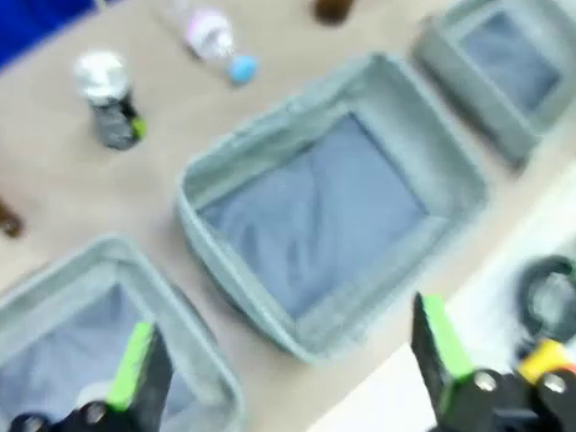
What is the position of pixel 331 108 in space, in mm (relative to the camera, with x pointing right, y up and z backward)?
(49, 120, -492)

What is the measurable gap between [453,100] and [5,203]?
1.937ft

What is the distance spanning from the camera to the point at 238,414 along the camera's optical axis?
0.372 m

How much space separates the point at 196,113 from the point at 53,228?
21.6 cm

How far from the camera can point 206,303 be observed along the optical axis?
0.469 metres

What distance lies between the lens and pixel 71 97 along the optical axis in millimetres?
503

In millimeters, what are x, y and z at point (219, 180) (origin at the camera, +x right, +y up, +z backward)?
(-71, 37, -464)

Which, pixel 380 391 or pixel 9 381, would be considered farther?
pixel 380 391

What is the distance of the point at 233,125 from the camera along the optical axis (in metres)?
0.529

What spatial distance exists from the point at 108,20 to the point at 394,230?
18.38 inches

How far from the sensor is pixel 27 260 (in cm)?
44.3

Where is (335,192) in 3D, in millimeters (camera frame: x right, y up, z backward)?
(55, 27, -523)

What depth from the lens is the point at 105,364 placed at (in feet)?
1.404

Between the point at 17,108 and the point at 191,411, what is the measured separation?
42.0 centimetres

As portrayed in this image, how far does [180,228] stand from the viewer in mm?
485

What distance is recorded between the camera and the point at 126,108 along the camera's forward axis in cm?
43.4

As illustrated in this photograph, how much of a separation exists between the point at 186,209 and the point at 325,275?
18.9 centimetres

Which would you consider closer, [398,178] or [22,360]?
[22,360]

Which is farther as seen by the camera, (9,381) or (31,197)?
(31,197)

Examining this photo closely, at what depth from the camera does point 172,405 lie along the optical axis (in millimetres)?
429

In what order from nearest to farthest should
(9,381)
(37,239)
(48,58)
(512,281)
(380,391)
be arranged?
(9,381) < (37,239) < (48,58) < (380,391) < (512,281)

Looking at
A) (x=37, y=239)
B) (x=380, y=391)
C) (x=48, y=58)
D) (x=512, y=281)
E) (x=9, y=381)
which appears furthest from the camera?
(x=512, y=281)

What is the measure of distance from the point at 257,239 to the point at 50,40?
1.287 feet
